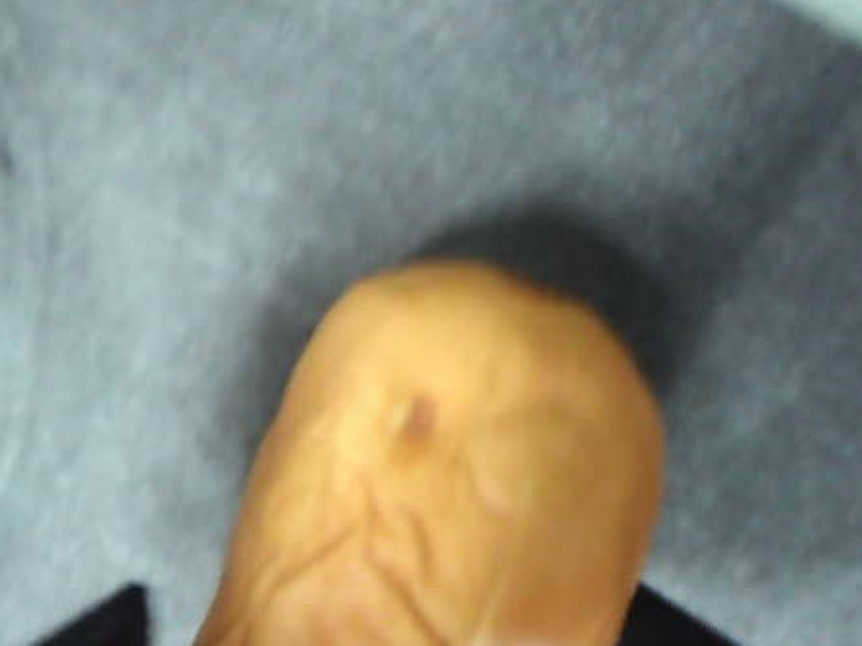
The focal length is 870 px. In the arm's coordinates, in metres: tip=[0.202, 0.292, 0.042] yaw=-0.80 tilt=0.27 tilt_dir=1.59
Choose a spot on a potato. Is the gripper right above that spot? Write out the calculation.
Potato: pixel (421, 616)
Spot straight below the gripper: (385, 609)
Offset right in the image ~ 0.008 m
Offset up in the image ~ 0.011 m
Image right, in the arm's axes = (cos(yaw), sin(yaw)) = (cos(-0.80), sin(-0.80)) = (0.697, -0.717)
Image up, in the arm's axes = (-sin(yaw), cos(yaw)) = (0.717, 0.697)
Move = offset right * image right + offset up * image up = 0.008 * (0.697, -0.717) + 0.011 * (0.717, 0.697) = (0.013, 0.002) m
Target = tip + move = (0.202, 0.292) + (0.013, 0.002) = (0.215, 0.294) m
Distance to move = sqrt(0.013**2 + 0.002**2) = 0.013 m
Lined up (within 0.02 m)? 0.013 < 0.02, so yes
